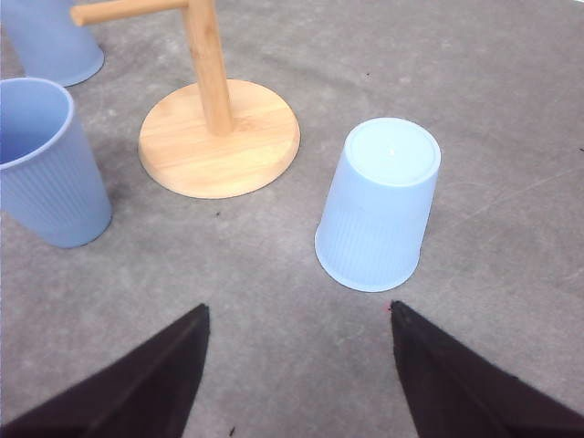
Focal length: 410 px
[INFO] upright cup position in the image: [41, 164]
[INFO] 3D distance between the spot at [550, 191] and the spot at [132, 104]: 41 centimeters
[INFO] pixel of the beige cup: Beige cup not visible
